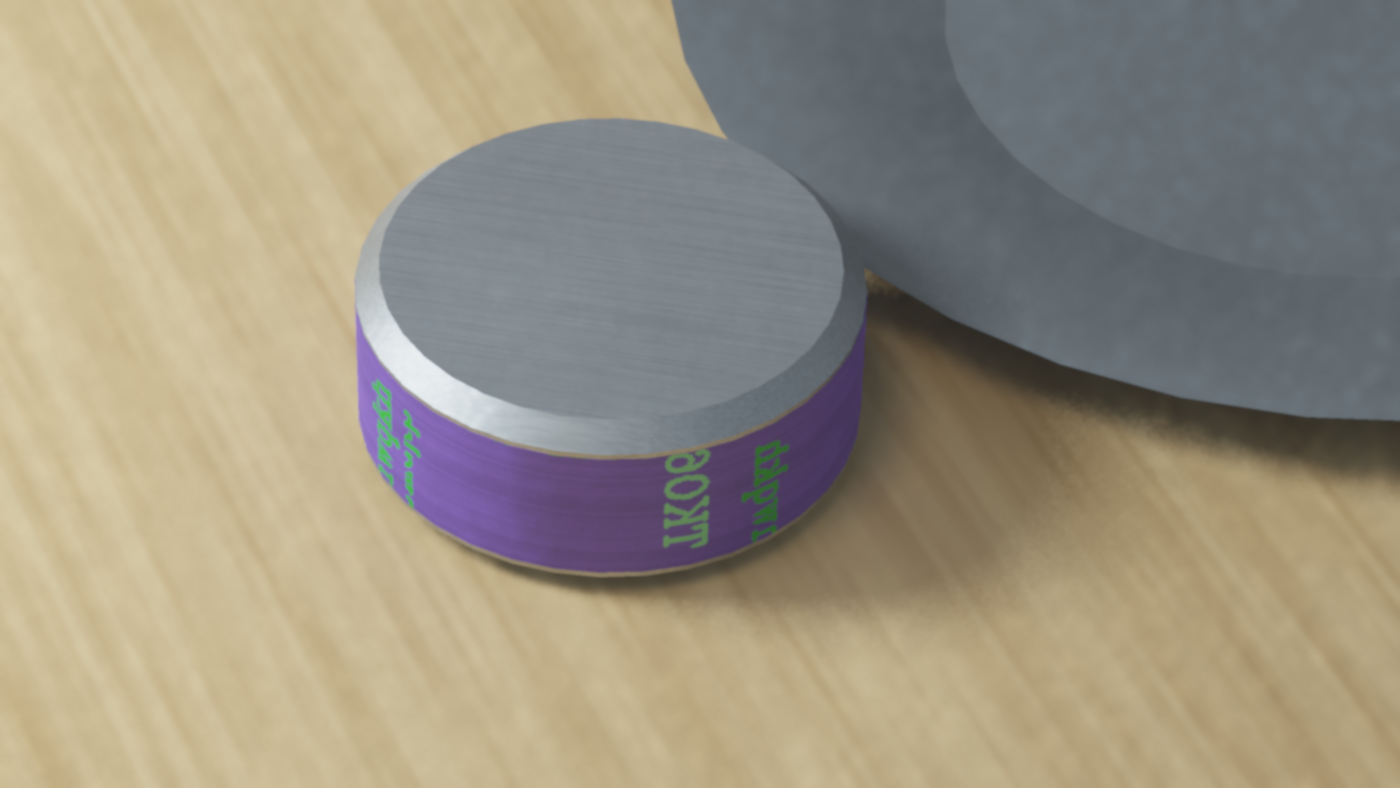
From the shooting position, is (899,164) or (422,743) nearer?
(422,743)

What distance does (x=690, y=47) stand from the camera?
0.923 metres

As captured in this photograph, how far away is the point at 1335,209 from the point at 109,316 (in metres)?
0.217

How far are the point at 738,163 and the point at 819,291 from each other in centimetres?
3.5

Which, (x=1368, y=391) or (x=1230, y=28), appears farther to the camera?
(x=1230, y=28)

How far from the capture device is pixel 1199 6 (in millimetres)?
956

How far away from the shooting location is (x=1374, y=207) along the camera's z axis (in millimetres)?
914

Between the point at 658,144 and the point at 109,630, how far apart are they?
0.127 meters

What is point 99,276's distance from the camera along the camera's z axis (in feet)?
2.947

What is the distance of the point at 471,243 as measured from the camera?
853mm

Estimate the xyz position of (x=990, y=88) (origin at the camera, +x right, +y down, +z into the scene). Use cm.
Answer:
(5.3, -5.6, 93.7)

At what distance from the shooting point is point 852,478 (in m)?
0.864

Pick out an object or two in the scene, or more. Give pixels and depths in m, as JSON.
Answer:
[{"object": "can", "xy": [609, 347], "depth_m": 0.834}]

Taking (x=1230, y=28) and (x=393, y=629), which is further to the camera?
(x=1230, y=28)

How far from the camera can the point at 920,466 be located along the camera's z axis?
0.866 m

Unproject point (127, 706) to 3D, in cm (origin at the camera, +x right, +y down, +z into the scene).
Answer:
(-9.1, 5.0, 82.0)

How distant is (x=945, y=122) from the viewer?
92.5cm

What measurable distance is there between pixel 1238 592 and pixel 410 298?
144mm
